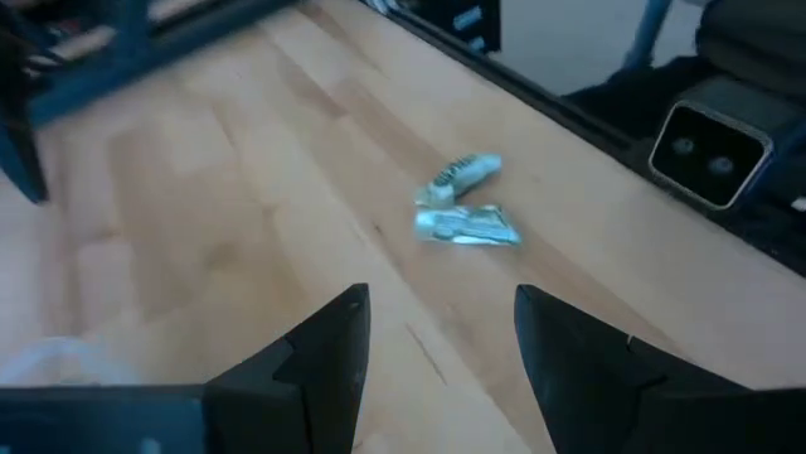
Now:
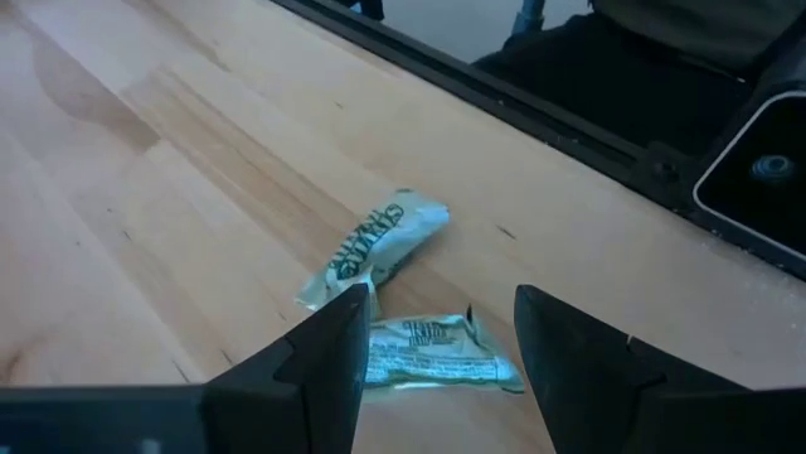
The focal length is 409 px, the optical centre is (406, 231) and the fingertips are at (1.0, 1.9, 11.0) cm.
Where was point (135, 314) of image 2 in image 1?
[330, 199]
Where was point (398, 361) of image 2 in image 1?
[459, 225]
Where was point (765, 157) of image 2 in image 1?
[680, 139]
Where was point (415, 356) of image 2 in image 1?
[468, 223]
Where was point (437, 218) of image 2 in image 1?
[493, 164]
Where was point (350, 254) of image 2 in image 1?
[444, 176]
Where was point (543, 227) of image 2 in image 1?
[557, 179]
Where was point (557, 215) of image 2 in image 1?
[568, 173]
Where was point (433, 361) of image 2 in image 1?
[477, 225]
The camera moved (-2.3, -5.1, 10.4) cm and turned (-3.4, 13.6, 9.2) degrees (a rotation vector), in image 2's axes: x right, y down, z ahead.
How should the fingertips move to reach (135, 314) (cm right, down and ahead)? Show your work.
Match in image 1: (330, 199)
Lens distortion: small
With the camera's turn undone = (330, 199) rotated by (3.4, -13.6, -9.2) degrees = (216, 193)
Disparity in y = 193 - 314 = -121 px
Pixels from centre = 193 - 231 = -38 px
Depth = (focal length * move down - pixels from centre * move ahead) / disparity = (409 * (-5.1) - (-38) * 10.4) / (-121) = (-2085.9 - (-395.2)) / (-121) = -1690.7 / (-121) = 14.0 cm
Right of the camera = (x - centre x) * depth / focal length = (135 - 406) * 14.0 / 409 = -9.3 cm
Down from the camera = (y - centre y) * depth / focal length = (314 - 231) * 14.0 / 409 = 2.8 cm
From the fingertips = (right, down, depth) - fingertips = (-9.3, 2.8, 14.0) - (1.0, 1.9, 11.0) = (-10.3, 0.9, 3.0) cm
Between the fingers? no
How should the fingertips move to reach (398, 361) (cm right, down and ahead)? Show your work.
Match in image 1: (459, 225)
Lens distortion: small
With the camera's turn undone = (459, 225) rotated by (3.4, -13.6, -9.2) degrees = (358, 200)
Disparity in y = 200 - 361 = -161 px
Pixels from centre = 200 - 231 = -31 px
Depth = (focal length * move down - pixels from centre * move ahead) / disparity = (409 * (-5.1) - (-31) * 10.4) / (-161) = (-2085.9 - (-322.4)) / (-161) = -1763.5 / (-161) = 11.0 cm
Right of the camera = (x - centre x) * depth / focal length = (398 - 406) * 11.0 / 409 = -0.2 cm
Down from the camera = (y - centre y) * depth / focal length = (361 - 231) * 11.0 / 409 = 3.5 cm
From the fingertips = (right, down, depth) - fingertips = (-0.2, 3.5, 11.0) - (1.0, 1.9, 11.0) = (-1.2, 1.6, 0.0) cm
Between the fingers? maybe
